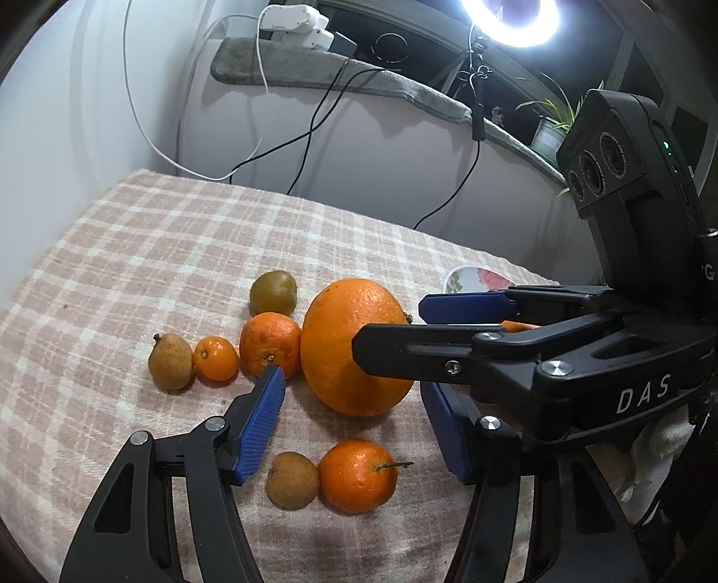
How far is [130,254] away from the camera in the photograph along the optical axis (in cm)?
17.0

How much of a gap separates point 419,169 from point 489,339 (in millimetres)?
459

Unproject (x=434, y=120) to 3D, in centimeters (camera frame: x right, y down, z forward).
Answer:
(13.6, -29.9, 38.1)

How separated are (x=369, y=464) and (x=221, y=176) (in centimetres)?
49.8

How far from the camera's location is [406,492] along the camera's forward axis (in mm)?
124

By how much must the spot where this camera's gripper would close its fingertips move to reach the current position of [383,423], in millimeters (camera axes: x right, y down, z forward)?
(18, 40, 23)

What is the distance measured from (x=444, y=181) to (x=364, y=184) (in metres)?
0.15

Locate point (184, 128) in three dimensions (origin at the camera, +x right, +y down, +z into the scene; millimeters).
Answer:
(-295, -297, 347)

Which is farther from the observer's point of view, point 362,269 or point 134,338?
point 362,269

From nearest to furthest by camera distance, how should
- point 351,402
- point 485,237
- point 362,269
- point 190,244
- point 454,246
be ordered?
point 351,402 → point 190,244 → point 362,269 → point 454,246 → point 485,237

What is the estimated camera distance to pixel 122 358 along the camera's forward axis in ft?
0.39

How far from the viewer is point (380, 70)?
31.4 centimetres

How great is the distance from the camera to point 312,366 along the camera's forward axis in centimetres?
12.3

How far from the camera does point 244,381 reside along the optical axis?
5.65 inches

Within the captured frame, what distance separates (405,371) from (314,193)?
451 mm

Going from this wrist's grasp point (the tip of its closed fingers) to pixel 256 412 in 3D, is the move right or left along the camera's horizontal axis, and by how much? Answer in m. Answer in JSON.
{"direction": "left", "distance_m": 0.034}

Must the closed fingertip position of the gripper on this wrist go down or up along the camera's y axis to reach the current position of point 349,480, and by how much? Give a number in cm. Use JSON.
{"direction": "down", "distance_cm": 4.2}

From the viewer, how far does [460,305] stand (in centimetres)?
15.6

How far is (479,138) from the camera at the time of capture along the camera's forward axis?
1.203ft

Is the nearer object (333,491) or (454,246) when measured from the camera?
(333,491)

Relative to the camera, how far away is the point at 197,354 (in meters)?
0.13

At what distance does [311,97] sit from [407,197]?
0.830 feet

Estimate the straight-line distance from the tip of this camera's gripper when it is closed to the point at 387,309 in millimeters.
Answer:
34

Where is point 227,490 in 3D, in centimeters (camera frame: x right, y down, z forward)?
(-3.3, 5.0, 5.3)

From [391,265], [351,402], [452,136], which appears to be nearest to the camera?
[351,402]

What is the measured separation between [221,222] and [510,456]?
10.65 inches

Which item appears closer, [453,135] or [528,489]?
[528,489]
